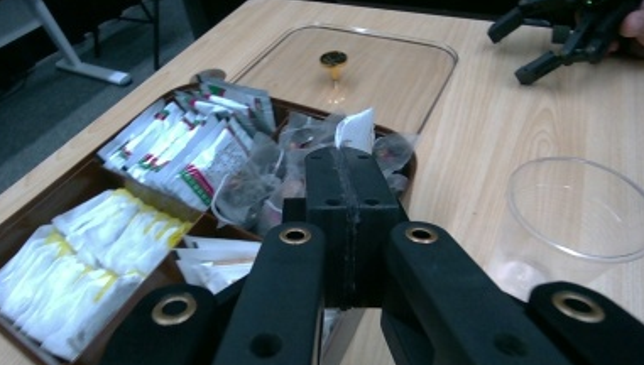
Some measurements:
[request] Could you work out the distance between point (x=136, y=0) and point (x=264, y=311)?
a. 269.4 centimeters
b. 149.3 centimeters
c. 486.1 centimeters
d. 82.7 centimeters
[reply] a
[request] Using depth, how far is point (x=269, y=120) from point (x=475, y=68)?
a. 27.5 centimeters
b. 13.9 centimeters
[reply] a
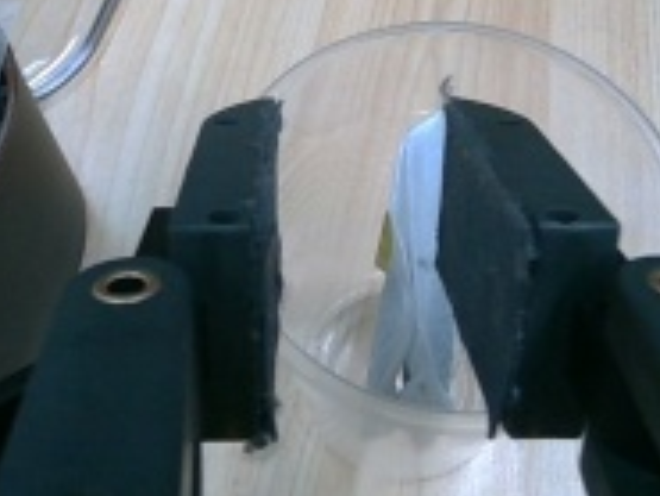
[request] Could you work out the distance between point (x=219, y=383) and point (x=158, y=444)?
a. 1.5 centimeters
b. 0.9 centimeters
c. 4.8 centimeters
d. 2.7 centimeters
[reply] d
[request] Using depth, how far is point (x=155, y=330) from point (x=126, y=283)?
[reply] 1.0 centimeters
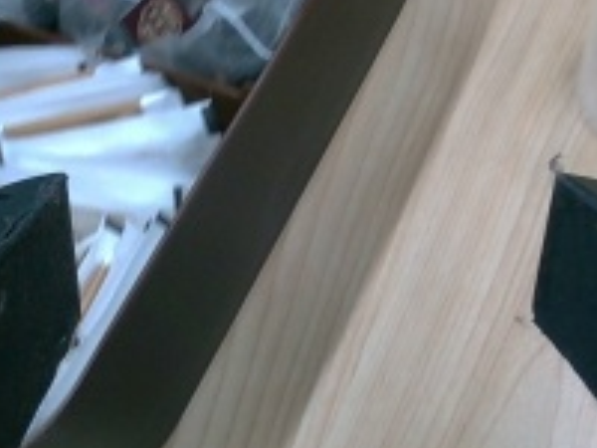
[request] Could you work out the distance between point (x=88, y=64) and point (x=168, y=43)?
a. 9.5 centimeters
b. 5.0 centimeters
c. 2.6 centimeters
[reply] c
[request] Using depth, how far is point (x=505, y=264) from point (x=368, y=395)?
a. 26.1 centimeters
b. 5.7 centimeters
c. 12.2 centimeters
[reply] b
